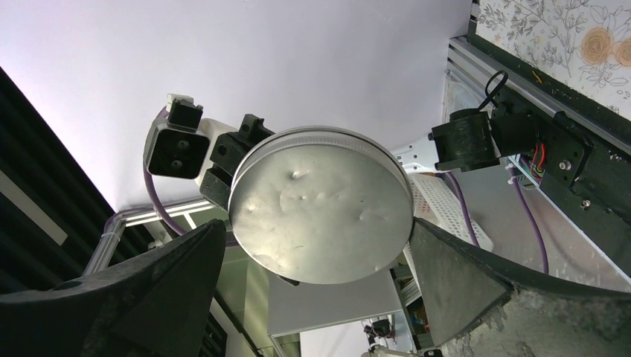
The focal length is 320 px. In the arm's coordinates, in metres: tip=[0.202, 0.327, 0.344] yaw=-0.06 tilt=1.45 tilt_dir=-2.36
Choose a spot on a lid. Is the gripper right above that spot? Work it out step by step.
Lid: pixel (320, 216)
Going straight down, the gripper lands at: (316, 221)
Error right in the image ≈ -0.005 m
Error up in the image ≈ 0.011 m
Image right, in the arm's axes = (cos(yaw), sin(yaw)) = (cos(-0.06), sin(-0.06)) = (0.998, -0.060)
Image up, in the arm's axes = (-sin(yaw), cos(yaw)) = (0.060, 0.998)
Move = error right * image right + error up * image up = -0.005 * (0.998, -0.060) + 0.011 * (0.060, 0.998) = (-0.004, 0.011) m
New position = tip + move = (0.202, 0.327) + (-0.004, 0.011) = (0.198, 0.338) m
Distance to move = sqrt((-0.004)^2 + 0.011^2) = 0.012 m
Lined up (within 0.02 m)? 0.012 < 0.02, so yes
